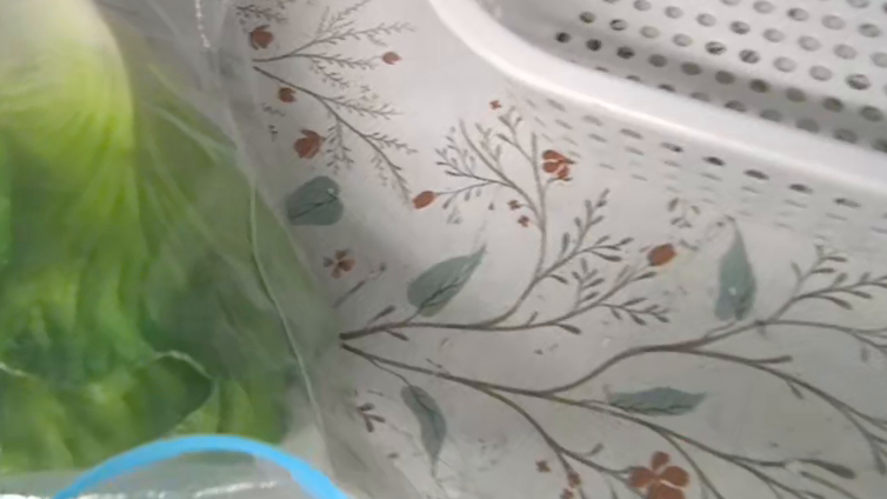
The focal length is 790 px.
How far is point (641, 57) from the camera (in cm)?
29.1
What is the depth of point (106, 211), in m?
0.21
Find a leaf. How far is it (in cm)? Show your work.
Position in the image: (437, 286)
Opposite edges: (412, 304), (484, 251)
Apparent size = √((484 − 412)² + (304 − 251)²) = 89 px
Actual size ≈ 3.1 cm
Depth = focal length × actual size / apparent size = 790 × 3.1 / 89 = 27.5 cm
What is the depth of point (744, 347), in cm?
24.9
